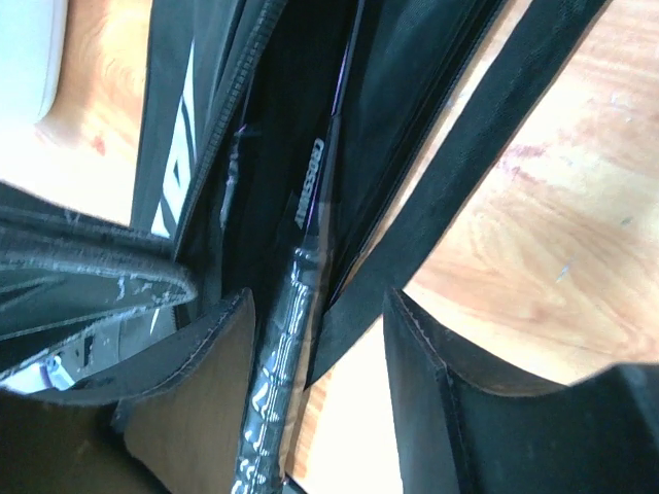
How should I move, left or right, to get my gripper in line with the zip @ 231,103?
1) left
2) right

1)

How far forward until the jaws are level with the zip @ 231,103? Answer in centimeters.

1.7 cm

